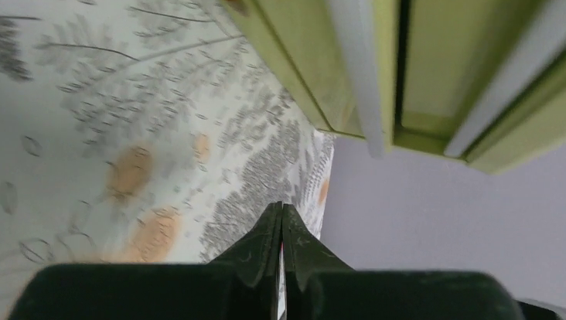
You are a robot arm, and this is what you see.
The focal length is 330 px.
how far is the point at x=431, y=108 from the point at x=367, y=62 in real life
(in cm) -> 12.0
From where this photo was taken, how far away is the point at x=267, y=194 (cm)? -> 26.7
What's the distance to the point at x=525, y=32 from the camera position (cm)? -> 12.0
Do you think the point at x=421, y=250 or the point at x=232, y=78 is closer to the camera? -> point at x=232, y=78
